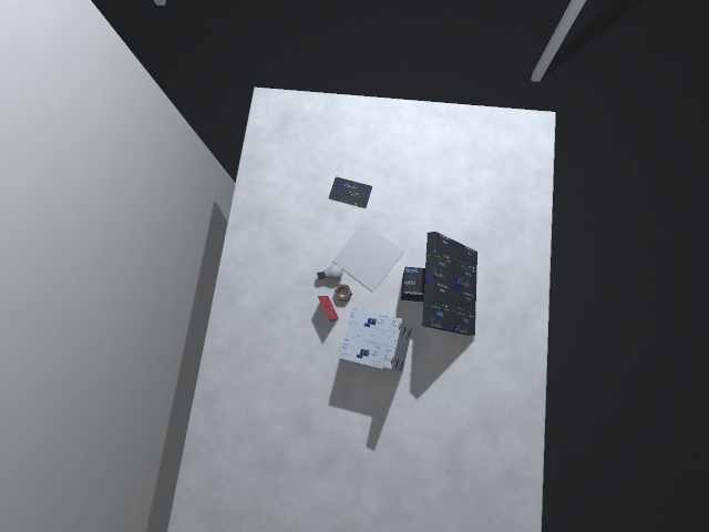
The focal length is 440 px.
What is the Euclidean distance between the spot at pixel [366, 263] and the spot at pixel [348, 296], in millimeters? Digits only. 82
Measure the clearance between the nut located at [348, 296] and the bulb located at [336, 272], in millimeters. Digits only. 10
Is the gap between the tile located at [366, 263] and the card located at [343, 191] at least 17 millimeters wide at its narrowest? yes
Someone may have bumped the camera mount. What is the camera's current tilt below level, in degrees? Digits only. 77
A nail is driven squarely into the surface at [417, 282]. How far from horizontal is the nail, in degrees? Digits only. 90
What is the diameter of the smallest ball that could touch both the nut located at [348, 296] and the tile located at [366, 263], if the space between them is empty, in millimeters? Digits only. 21
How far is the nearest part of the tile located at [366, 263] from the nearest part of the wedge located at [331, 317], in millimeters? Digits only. 63
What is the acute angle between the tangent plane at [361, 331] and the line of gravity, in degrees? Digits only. 90
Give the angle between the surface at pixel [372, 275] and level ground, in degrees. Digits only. 0
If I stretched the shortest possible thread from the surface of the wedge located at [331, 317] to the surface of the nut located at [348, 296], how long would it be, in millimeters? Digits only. 15
